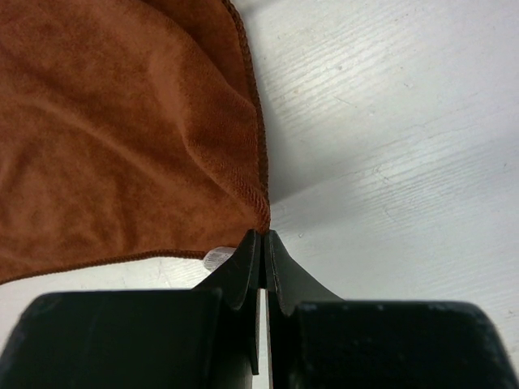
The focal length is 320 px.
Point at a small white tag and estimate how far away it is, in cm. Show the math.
Pixel: (219, 254)
Edge pixels: (204, 266), (228, 247)
Apparent size = sqrt((228 - 204)^2 + (266 - 247)^2) = 31 px
Real size ≈ 2.0 cm
Depth = focal length * real size / apparent size = 320 * 2.0 / 31 = 20.6 cm
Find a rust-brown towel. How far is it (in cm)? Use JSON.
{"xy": [134, 154], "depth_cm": 20.0}
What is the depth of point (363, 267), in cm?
20.6
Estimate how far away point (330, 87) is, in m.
0.185
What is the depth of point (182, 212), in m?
0.210
